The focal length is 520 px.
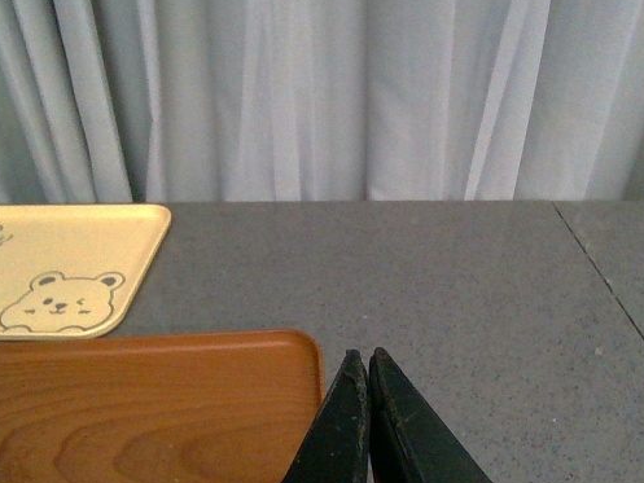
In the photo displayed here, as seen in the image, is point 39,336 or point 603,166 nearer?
point 39,336

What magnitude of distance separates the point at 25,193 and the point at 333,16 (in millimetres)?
462

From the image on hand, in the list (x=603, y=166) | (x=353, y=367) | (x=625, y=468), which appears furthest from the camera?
(x=603, y=166)

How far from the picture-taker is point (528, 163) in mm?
620

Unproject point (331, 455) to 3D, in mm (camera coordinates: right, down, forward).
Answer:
(1, 29, 70)

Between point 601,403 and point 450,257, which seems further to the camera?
point 450,257

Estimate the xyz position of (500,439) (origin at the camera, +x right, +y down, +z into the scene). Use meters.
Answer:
(0.128, 0.141, 0.363)

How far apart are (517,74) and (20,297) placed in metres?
0.557

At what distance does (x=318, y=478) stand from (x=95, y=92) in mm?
609

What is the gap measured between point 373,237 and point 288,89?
0.191 metres

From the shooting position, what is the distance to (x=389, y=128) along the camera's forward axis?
594 millimetres

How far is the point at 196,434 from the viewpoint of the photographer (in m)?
0.367

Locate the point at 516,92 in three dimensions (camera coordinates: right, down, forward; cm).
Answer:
(21.0, -16.1, 55.7)

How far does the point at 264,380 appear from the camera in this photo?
16.08 inches

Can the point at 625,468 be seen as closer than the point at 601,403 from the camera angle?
Yes

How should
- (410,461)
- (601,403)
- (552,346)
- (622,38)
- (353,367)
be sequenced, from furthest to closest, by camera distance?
1. (622,38)
2. (552,346)
3. (601,403)
4. (353,367)
5. (410,461)

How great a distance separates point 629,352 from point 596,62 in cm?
30.3

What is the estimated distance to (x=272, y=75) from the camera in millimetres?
561

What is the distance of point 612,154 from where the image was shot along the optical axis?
2.066 ft

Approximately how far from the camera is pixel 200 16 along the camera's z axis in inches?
21.59

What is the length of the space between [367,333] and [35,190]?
0.491 meters

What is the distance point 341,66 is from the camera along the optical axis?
58.6 centimetres

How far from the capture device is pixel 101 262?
0.553 meters
